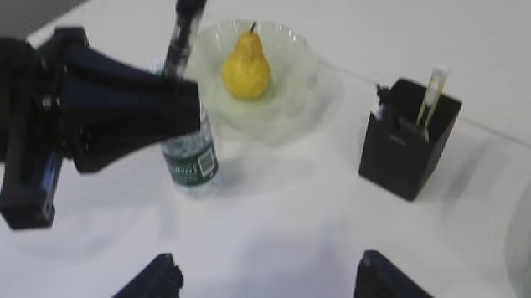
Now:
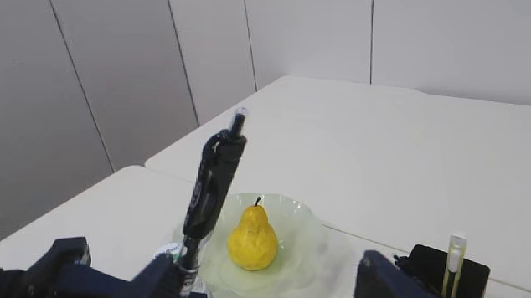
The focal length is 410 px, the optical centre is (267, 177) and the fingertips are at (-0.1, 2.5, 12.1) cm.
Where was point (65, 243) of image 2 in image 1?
[65, 32]
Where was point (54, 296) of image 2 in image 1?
[65, 72]
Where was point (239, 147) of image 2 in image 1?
out of view
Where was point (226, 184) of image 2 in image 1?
out of view
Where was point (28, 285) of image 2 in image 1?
[41, 57]
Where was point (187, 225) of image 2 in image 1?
[179, 4]
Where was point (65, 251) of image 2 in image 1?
[67, 38]
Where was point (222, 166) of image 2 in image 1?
out of view
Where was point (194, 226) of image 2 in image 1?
[186, 6]
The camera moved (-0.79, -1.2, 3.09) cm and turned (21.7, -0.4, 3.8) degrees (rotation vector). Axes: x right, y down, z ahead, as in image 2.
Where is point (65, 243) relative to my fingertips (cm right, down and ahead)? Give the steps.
Match in image 1: (65, 32)
Lens distortion: too large to triangulate
Depth ≈ 25.2 cm
Right of the camera = (x - centre x) × depth / focal length = (65 - 267) × 25.2 / 410 = -12.4 cm
Down from the camera = (y - centre y) × depth / focal length = (243 - 177) × 25.2 / 410 = 4.1 cm
From the fingertips = (right, down, depth) - fingertips = (-12.4, 4.1, 25.2) - (-0.1, 2.5, 12.1) = (-12.3, 1.6, 13.1) cm
Between the fingers? no
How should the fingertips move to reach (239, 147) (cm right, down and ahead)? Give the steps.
Match in image 1: out of view, so can't triangulate
Depth ≈ 16.1 cm
Right of the camera = (x - centre x) × depth / focal length = (239 - 267) × 16.1 / 410 = -1.1 cm
Down from the camera = (y - centre y) × depth / focal length = (147 - 177) × 16.1 / 410 = -1.2 cm
From the fingertips = (right, down, depth) - fingertips = (-1.1, -1.2, 16.1) - (-0.1, 2.5, 12.1) = (-1.0, -3.7, 4.0) cm
Between the fingers? no
